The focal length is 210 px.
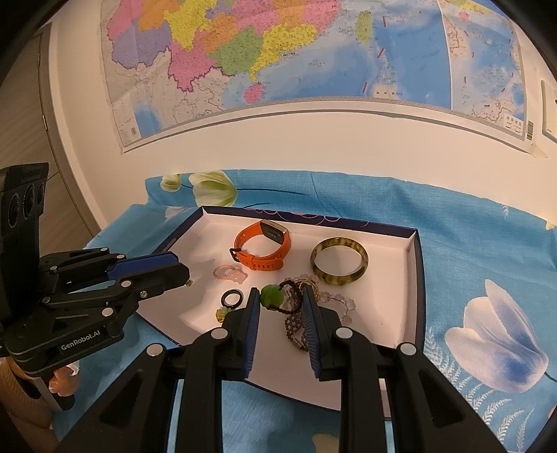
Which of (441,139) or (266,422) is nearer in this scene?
(266,422)

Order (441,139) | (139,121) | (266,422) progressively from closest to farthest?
(266,422), (441,139), (139,121)

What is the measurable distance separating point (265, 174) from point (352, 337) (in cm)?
30.6

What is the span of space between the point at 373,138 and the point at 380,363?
27.0cm

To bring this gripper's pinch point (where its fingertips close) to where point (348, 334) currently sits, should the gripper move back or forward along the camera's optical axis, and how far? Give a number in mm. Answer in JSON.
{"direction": "back", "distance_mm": 52}

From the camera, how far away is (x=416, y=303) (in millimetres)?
149

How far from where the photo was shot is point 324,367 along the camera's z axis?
66 millimetres

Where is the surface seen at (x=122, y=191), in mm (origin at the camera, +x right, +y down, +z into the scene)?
(-609, -194, 647)

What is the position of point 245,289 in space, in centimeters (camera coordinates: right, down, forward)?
(-3.5, 5.0, 21.6)

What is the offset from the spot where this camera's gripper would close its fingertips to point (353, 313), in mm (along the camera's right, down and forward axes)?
(64, 28, 46)

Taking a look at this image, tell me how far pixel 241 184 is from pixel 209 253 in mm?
151

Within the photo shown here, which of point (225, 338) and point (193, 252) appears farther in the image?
point (193, 252)

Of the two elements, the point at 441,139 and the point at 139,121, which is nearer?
the point at 441,139

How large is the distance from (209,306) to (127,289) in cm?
11.2

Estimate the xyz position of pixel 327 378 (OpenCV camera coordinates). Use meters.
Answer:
(0.018, 0.052, 0.068)

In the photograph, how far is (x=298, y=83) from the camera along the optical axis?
231mm

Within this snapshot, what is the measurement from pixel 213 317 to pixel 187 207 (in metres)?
0.268

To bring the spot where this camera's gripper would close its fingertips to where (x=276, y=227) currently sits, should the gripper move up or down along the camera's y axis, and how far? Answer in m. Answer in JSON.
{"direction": "up", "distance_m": 0.052}

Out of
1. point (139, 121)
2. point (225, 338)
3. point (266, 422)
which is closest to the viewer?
point (225, 338)

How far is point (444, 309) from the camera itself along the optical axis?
151mm

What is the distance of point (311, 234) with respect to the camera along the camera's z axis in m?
0.254

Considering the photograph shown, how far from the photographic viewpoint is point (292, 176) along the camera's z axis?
319 mm

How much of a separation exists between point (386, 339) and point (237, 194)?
0.328m

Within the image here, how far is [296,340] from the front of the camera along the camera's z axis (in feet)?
0.531

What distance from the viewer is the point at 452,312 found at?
5.73 inches

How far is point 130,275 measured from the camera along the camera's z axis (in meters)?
0.114

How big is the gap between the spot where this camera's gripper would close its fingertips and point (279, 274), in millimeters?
94
